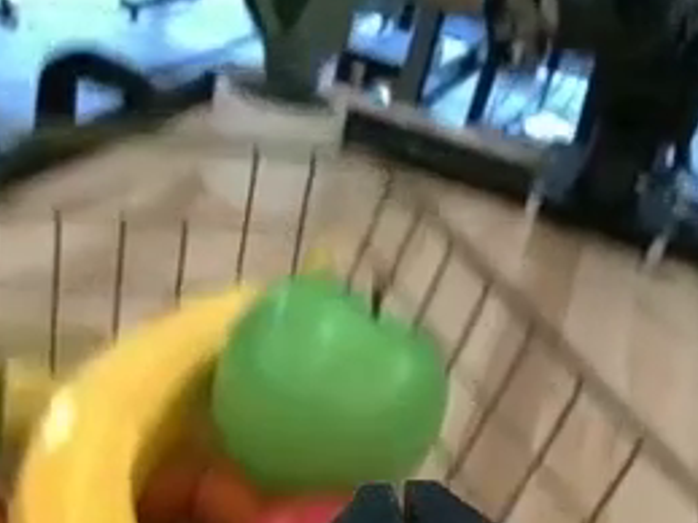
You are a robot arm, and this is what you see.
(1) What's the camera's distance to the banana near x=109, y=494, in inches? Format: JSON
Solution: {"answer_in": 9.7}
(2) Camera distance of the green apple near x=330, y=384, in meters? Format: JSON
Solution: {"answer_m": 0.273}
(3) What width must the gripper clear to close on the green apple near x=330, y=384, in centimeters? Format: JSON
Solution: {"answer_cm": 7.5}
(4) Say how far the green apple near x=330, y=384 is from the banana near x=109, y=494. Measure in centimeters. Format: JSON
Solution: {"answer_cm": 7.5}
